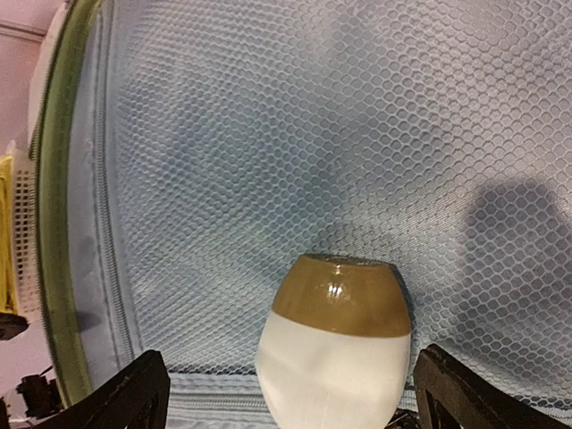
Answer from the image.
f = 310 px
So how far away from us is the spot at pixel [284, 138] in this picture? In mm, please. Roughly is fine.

108 mm

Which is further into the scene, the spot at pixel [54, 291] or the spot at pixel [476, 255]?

the spot at pixel [54, 291]

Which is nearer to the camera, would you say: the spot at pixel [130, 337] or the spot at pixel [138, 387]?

the spot at pixel [138, 387]

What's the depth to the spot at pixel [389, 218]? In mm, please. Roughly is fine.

98 mm

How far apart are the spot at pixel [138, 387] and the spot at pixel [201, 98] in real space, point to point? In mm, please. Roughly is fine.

109 mm

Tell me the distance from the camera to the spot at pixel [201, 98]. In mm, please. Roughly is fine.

117 mm

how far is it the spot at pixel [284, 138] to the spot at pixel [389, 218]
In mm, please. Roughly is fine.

46 mm

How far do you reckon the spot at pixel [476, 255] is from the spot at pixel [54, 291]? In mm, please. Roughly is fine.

220 mm

